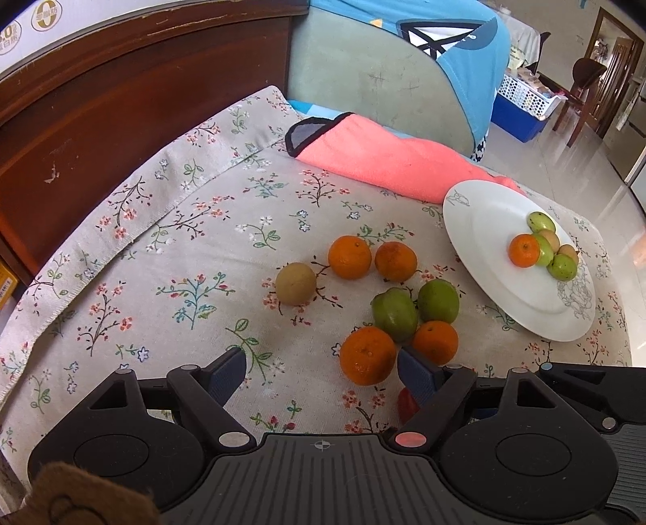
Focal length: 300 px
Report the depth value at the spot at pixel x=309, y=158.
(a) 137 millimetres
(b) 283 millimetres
(b)
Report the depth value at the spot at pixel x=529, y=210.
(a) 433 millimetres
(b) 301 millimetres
(b)
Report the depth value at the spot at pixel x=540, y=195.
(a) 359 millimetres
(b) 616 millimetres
(a)
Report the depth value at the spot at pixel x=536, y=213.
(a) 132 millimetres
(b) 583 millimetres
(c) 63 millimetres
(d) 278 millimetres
(d)
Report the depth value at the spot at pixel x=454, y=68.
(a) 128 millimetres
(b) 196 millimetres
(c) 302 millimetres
(c)
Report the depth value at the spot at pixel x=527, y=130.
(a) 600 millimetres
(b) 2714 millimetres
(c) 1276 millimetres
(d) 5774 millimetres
(c)
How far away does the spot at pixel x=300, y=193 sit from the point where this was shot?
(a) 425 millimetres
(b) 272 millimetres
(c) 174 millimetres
(b)
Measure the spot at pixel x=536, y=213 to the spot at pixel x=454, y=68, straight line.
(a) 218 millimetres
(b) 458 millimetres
(a)
